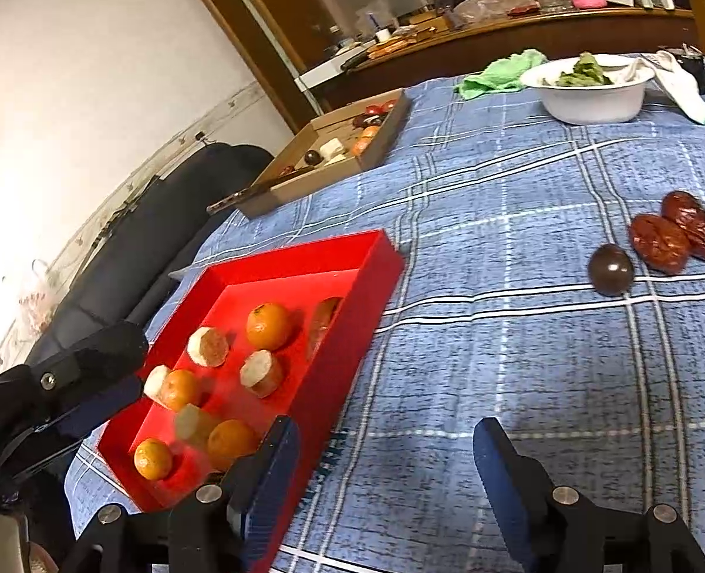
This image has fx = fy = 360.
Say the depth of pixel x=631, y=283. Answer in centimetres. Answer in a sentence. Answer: The z-distance from the camera to pixel x=631, y=283 is 14.2 cm.
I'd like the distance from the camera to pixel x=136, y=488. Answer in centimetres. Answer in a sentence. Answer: The distance from the camera to pixel x=136, y=488 is 20.7 cm.
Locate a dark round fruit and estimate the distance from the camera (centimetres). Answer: x=610, y=269, 14.6 cm
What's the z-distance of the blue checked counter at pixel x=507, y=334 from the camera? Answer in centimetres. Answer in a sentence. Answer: Relative to the camera, the blue checked counter at pixel x=507, y=334 sits at a depth of 17.1 cm.
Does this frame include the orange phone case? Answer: no
